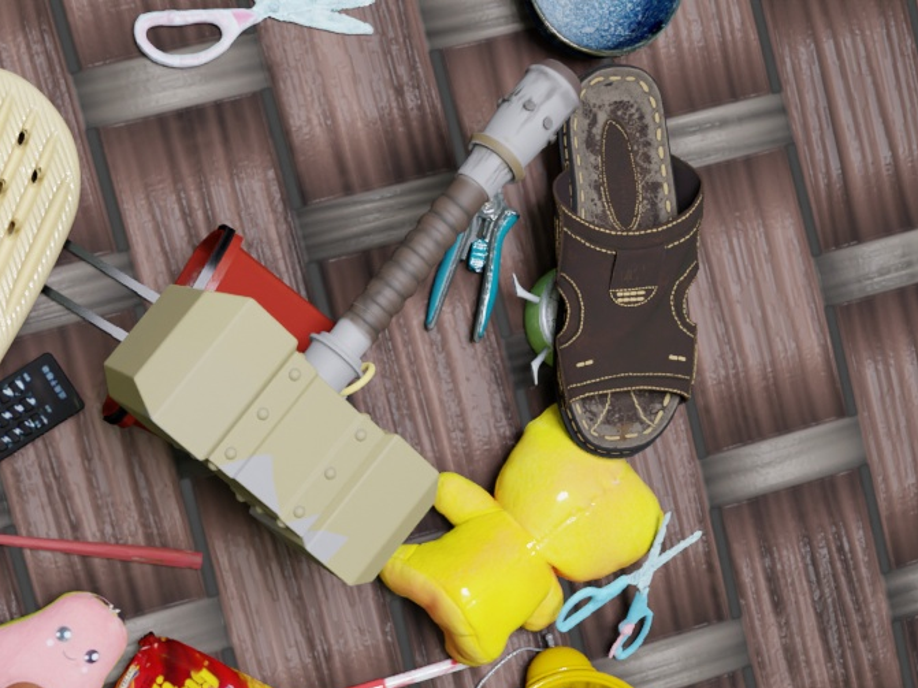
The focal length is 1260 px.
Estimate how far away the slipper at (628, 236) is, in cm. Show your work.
Edge pixels: (626, 64), (626, 457)
Physical size across the view ≈ 26.4 cm
Apparent size = 457 − 64 = 393 px
Distance = focal length × physical size ÷ apparent size = 1260 × 26.4 ÷ 393 = 84.6 cm
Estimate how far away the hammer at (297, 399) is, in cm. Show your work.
Edge pixels: (562, 66), (227, 486)
Physical size across the view ≈ 32.2 cm
Apparent size = √((562 − 227)² + (486 − 66)²) = 537 px
Distance = focal length × physical size ÷ apparent size = 1260 × 32.2 ÷ 537 = 75.6 cm
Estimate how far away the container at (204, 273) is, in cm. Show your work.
Edge pixels: (102, 415), (325, 315)
Physical size across the view ≈ 16.1 cm
Apparent size = √((325 − 102)² + (415 − 315)²) = 244 px
Distance = focal length × physical size ÷ apparent size = 1260 × 16.1 ÷ 244 = 83.1 cm
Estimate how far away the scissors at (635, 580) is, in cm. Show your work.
Edge pixels: (697, 530), (625, 659)
Physical size across the view ≈ 10.5 cm
Apparent size = √((697 − 625)² + (659 − 530)²) = 148 px
Distance = focal length × physical size ÷ apparent size = 1260 × 10.5 ÷ 148 = 89.4 cm
